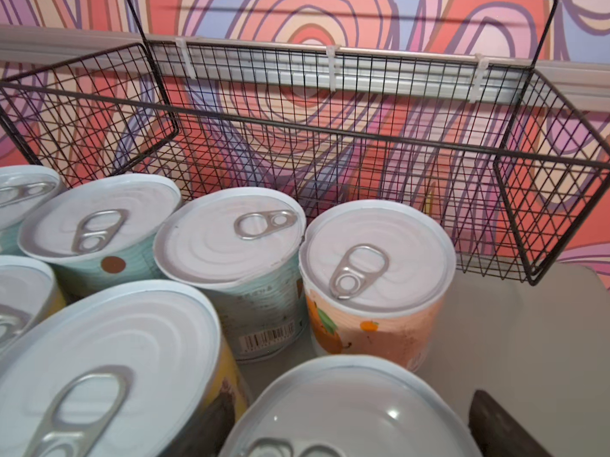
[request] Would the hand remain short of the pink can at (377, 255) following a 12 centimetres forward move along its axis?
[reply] no
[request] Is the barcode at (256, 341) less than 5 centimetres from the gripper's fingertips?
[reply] no
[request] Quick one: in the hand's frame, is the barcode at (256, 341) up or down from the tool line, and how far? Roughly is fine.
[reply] 3 centimetres down
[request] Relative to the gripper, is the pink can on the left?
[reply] no
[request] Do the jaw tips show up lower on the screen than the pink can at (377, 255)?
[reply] yes
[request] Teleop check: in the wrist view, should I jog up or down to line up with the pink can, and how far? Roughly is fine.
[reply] 2 centimetres up
